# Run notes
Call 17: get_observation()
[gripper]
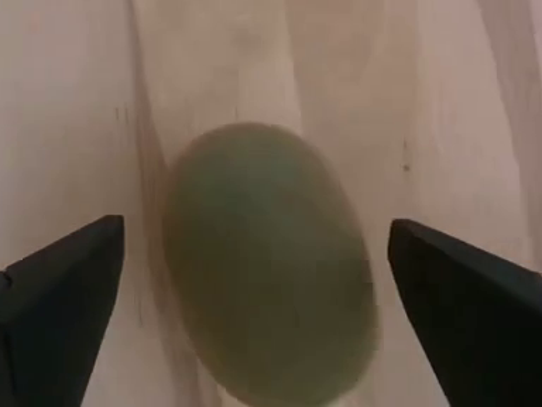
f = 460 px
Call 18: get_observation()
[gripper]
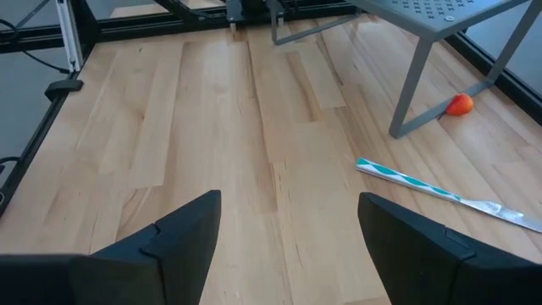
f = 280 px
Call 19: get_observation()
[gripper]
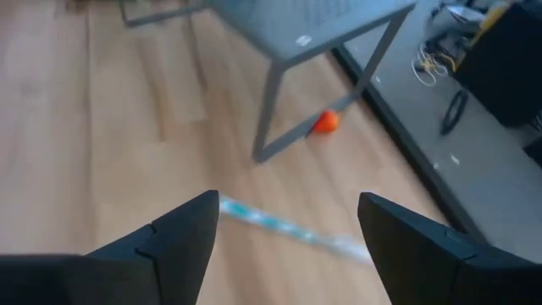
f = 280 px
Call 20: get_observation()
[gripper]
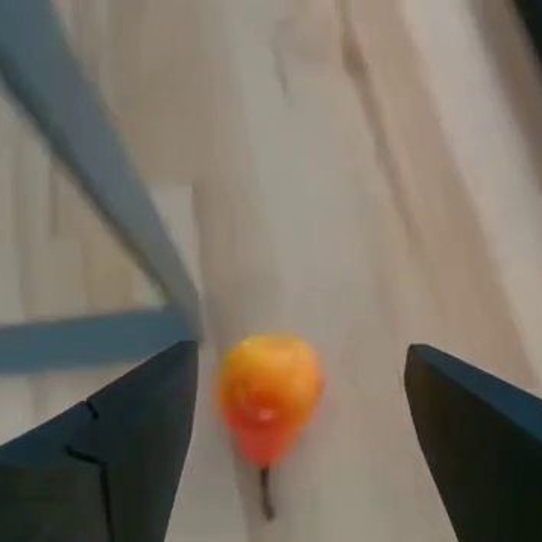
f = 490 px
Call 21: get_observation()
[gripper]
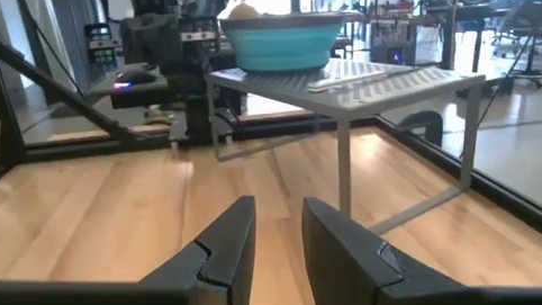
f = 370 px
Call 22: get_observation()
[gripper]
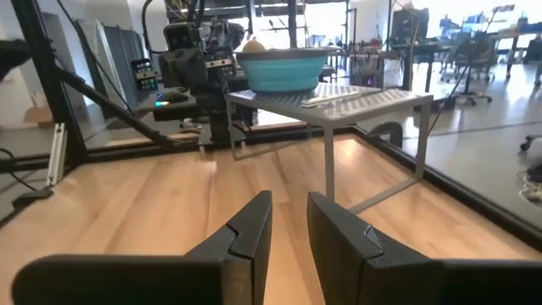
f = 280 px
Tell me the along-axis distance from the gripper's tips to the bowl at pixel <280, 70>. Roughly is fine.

Around 16 inches.

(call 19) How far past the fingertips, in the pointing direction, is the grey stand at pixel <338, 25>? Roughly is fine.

Around 7 inches.

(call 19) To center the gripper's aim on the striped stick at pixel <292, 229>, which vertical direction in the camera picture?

Down.

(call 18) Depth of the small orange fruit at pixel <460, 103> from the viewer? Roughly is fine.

Around 15 inches.

